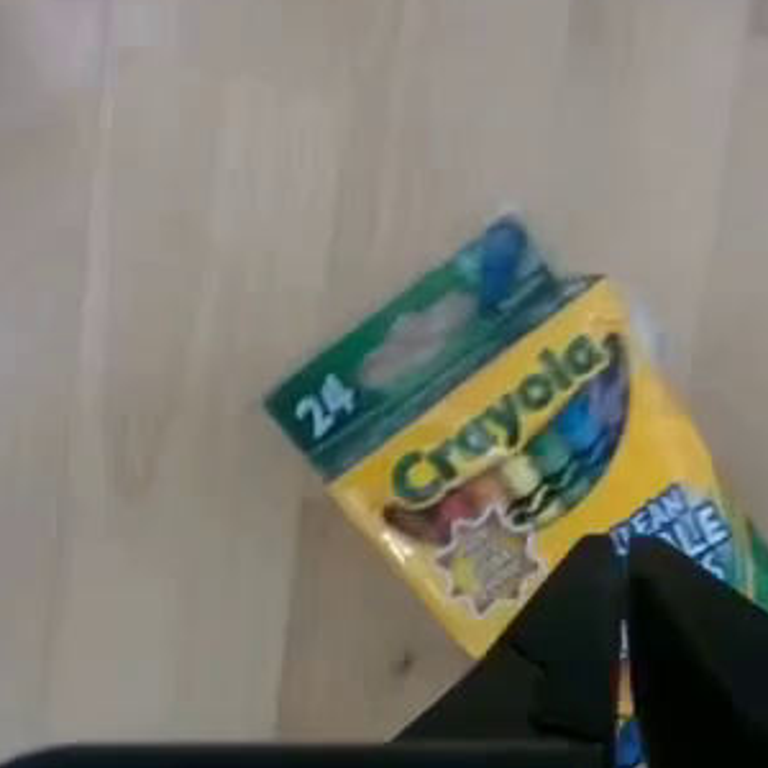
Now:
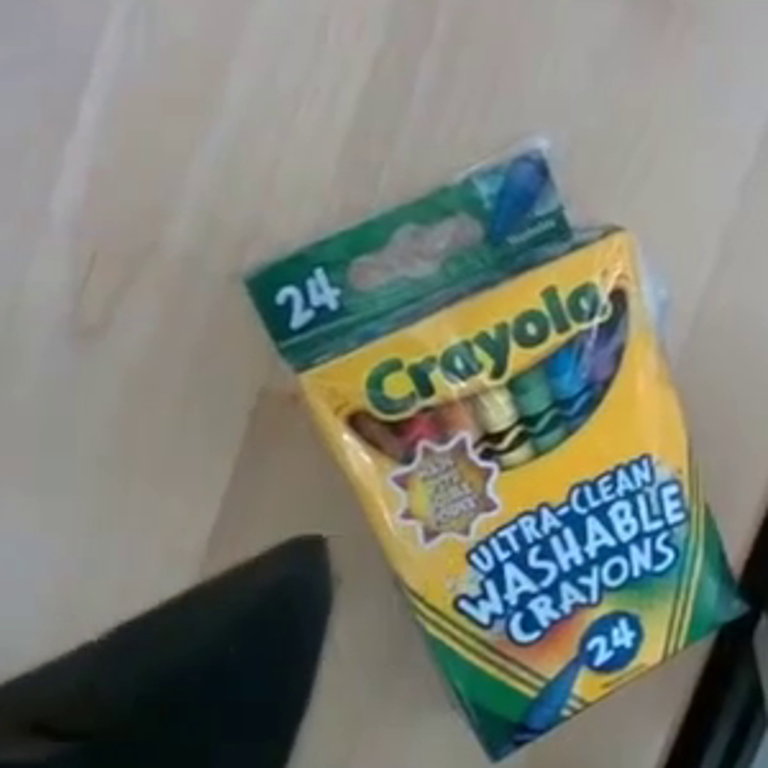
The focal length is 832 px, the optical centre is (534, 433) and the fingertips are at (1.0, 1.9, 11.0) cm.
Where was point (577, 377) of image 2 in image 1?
[589, 427]
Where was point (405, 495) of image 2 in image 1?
[451, 574]
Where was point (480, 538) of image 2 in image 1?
[529, 598]
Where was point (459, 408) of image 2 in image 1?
[483, 482]
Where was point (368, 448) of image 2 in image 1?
[407, 539]
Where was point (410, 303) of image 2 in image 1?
[420, 390]
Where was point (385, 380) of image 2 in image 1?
[408, 472]
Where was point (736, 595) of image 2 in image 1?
out of view
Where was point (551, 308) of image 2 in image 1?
[550, 368]
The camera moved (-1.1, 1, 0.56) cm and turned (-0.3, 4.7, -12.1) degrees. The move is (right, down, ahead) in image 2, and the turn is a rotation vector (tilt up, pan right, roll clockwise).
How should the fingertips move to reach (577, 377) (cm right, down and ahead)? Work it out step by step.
In image 1: (589, 427)
Lens distortion: small
Corrected for the turn = (589, 427) rotated by (0.3, -4.7, 12.1) degrees = (522, 427)
Parallax in x = 522 − 577 = -55 px
Pixels from centre = 522 − 534 = -12 px
Depth = (focal length × move right − pixels from centre × move ahead) / parallax = (832 × (-1.1) − (-12) × 0.56) / (-55) = (-915.2 − (-6.72)) / (-55) = -908.48 / (-55) = 16.5 cm
Right of the camera = (x − centre x) × depth / focal length = (577 − 534) × 16.5 / 832 = 0.9 cm
Down from the camera = (y − centre y) × depth / focal length = (377 − 433) × 16.5 / 832 = -1.1 cm
From the fingertips = (right, down, depth) − fingertips = (0.9, -1.1, 16.5) − (1.0, 1.9, 11.0) = (-0.1, -3.0, 5.5) cm
Between the fingers? no
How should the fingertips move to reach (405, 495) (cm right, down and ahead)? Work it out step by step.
In image 1: (451, 574)
Lens distortion: small
Corrected for the turn = (451, 574) rotated by (0.3, -4.7, 12.1) degrees = (354, 543)
Parallax in x = 354 − 405 = -51 px
Pixels from centre = 354 − 534 = -180 px
Depth = (focal length × move right − pixels from centre × move ahead) / parallax = (832 × (-1.1) − (-180) × 0.56) / (-51) = (-915.2 − (-100.8)) / (-51) = -814.4 / (-51) = 16.0 cm
Right of the camera = (x − centre x) × depth / focal length = (405 − 534) × 16.0 / 832 = -2.5 cm
Down from the camera = (y − centre y) × depth / focal length = (495 − 433) × 16.0 / 832 = 1.2 cm
From the fingertips = (right, down, depth) − fingertips = (-2.5, 1.2, 16.0) − (1.0, 1.9, 11.0) = (-3.5, -0.7, 5.0) cm
Between the fingers? no
